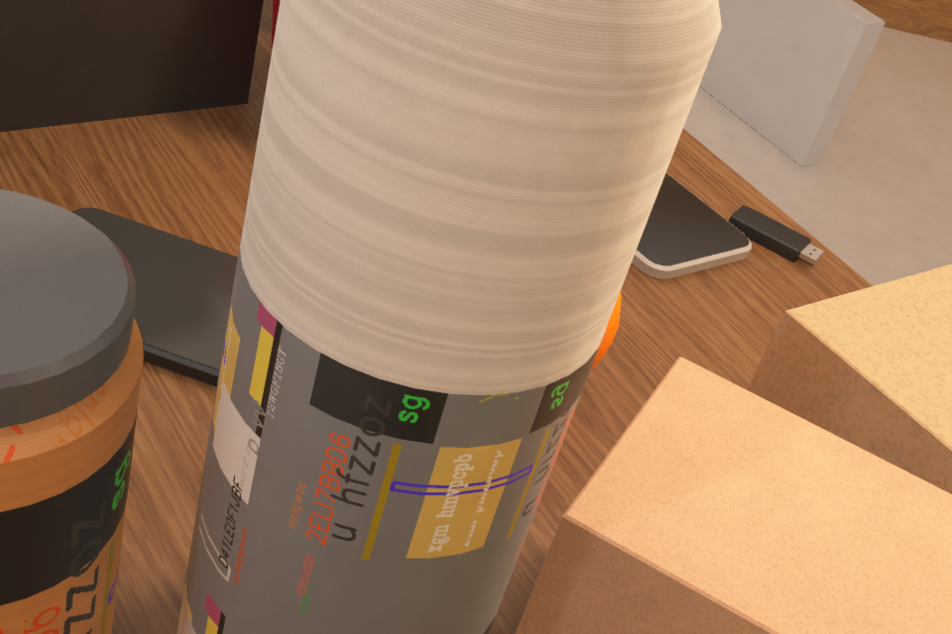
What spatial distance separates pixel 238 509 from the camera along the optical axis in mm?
304

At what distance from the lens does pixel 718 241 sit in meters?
0.649

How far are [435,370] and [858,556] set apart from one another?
159mm

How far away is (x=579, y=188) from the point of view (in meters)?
0.239

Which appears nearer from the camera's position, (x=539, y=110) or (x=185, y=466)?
(x=539, y=110)

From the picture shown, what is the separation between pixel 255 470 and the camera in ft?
0.961

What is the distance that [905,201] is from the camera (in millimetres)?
2732

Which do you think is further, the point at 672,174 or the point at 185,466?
the point at 672,174

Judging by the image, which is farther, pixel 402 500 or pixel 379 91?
pixel 402 500

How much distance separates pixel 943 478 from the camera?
0.470 m

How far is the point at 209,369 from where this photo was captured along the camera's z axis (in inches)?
18.74

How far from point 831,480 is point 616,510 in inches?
3.00

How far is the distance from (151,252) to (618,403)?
0.205 m

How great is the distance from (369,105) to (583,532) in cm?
15.2

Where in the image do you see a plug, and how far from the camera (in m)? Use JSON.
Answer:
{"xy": [774, 236], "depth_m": 0.668}

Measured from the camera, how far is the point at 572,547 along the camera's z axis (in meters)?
0.342

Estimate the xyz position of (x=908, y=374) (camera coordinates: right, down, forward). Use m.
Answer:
(0.170, 0.023, 0.497)

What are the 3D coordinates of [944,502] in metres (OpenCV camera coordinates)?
(0.142, 0.056, 0.384)
